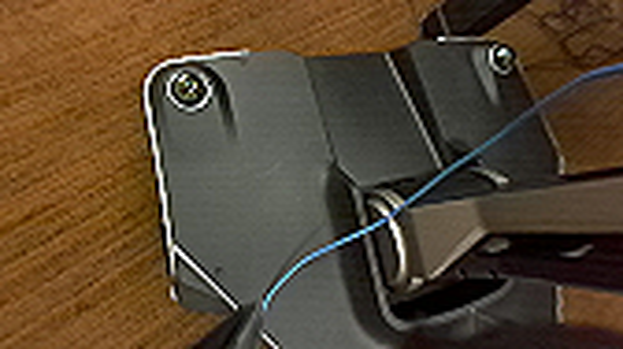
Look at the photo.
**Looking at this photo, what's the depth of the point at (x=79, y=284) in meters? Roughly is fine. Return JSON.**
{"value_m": 0.49}

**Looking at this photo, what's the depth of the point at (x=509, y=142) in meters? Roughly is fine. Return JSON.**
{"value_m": 0.59}

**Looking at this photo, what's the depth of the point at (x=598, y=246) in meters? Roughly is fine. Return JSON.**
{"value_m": 0.25}

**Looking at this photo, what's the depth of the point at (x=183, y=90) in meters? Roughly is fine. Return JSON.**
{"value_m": 0.44}

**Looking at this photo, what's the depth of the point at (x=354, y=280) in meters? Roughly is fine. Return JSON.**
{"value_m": 0.40}

